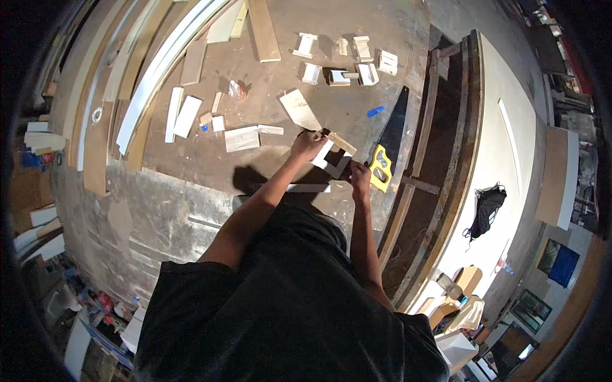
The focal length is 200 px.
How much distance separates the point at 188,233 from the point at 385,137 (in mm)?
1445

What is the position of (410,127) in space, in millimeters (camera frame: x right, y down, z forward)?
(368, -229, 629)

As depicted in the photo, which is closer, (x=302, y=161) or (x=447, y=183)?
(x=302, y=161)

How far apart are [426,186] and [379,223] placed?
652mm

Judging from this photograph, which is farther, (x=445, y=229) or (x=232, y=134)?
(x=445, y=229)

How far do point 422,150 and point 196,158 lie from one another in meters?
1.344

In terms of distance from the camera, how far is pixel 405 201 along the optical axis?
1274 millimetres

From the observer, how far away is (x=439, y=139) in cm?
146.8

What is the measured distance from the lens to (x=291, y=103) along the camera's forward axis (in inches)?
22.13

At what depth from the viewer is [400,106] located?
24.07 inches

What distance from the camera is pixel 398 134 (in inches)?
24.61

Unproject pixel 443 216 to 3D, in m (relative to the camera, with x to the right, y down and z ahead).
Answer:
(0.725, 0.144, 0.893)

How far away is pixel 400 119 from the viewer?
61.8 centimetres

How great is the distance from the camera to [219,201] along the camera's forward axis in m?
1.281

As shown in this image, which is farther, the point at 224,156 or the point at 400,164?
the point at 400,164

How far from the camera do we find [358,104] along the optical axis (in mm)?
601

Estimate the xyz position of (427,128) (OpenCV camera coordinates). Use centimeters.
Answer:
(82.4, -43.5, 116.1)

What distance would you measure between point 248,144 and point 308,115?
0.204m

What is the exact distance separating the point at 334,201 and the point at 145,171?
1289mm

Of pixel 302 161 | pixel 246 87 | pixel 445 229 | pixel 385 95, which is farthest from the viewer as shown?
pixel 445 229

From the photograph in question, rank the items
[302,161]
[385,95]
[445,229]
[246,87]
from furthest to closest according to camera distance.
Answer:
1. [445,229]
2. [385,95]
3. [246,87]
4. [302,161]

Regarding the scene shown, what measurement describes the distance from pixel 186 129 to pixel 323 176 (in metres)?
0.480

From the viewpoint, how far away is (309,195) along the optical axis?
2.106ft
